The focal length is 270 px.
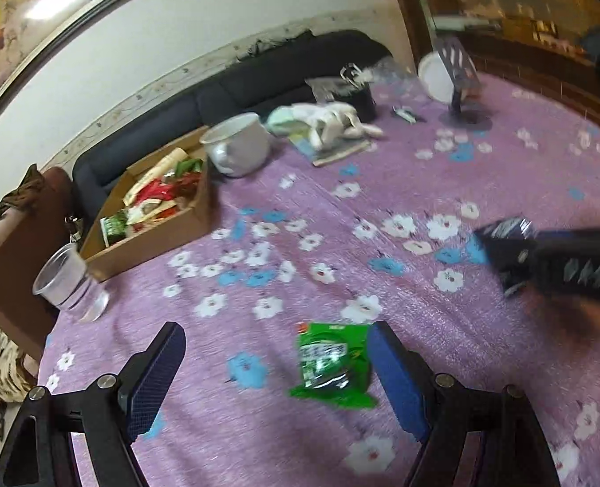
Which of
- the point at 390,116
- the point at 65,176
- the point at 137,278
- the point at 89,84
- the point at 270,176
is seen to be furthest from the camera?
the point at 65,176

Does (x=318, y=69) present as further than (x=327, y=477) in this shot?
Yes

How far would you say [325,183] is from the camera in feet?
0.912

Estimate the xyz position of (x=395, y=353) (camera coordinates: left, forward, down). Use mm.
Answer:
(-34, 86, 38)

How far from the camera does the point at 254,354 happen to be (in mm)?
165

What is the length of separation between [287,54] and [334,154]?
1154 millimetres

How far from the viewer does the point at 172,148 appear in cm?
47.2

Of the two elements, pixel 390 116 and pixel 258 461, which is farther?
pixel 390 116

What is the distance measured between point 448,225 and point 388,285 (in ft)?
0.246

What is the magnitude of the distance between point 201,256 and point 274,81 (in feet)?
3.842

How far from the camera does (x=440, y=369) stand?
125mm

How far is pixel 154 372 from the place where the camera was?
7.4 cm

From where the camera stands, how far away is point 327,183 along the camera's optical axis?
0.907 ft

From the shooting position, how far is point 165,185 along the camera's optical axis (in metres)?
0.364

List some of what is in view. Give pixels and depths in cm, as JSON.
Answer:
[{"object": "green packet", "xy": [331, 366], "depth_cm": 13.5}]

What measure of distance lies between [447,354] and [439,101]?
1.306 feet

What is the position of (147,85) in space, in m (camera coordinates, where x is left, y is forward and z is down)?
(0.804, 1.139, -0.876)

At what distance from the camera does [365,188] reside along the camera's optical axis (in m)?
0.253
